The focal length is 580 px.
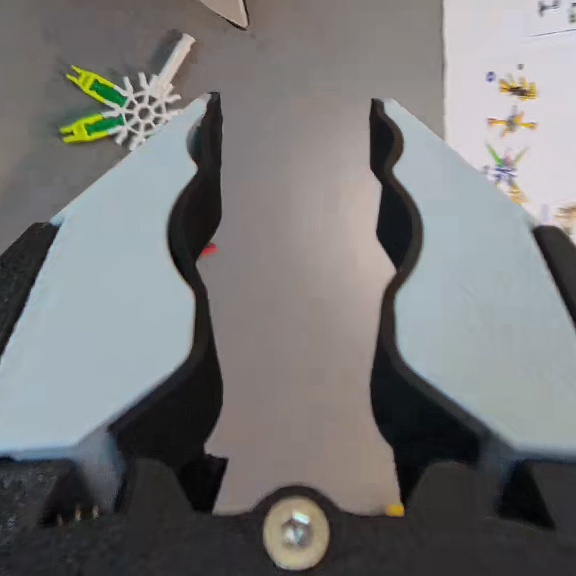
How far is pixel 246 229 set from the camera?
320 millimetres

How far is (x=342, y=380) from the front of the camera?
0.395 metres

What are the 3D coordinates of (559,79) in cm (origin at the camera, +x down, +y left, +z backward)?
(-14.3, -18.6, -36.7)

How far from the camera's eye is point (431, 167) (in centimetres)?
10.6

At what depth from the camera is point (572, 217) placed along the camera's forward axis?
0.425 m

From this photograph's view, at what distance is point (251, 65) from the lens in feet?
0.921

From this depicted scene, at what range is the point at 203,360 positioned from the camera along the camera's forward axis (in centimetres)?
7.6

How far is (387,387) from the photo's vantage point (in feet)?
0.253

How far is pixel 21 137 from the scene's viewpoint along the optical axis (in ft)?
0.830

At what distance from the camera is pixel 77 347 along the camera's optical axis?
0.077 m
